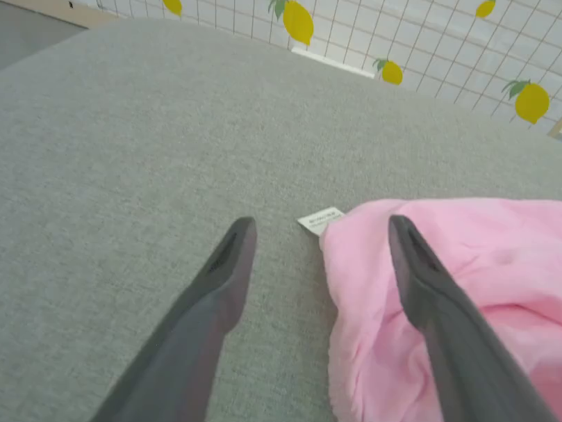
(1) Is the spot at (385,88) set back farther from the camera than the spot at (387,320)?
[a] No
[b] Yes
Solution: b
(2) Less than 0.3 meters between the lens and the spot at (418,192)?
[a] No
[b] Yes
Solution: b
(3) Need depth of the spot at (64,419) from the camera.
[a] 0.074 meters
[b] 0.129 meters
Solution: b
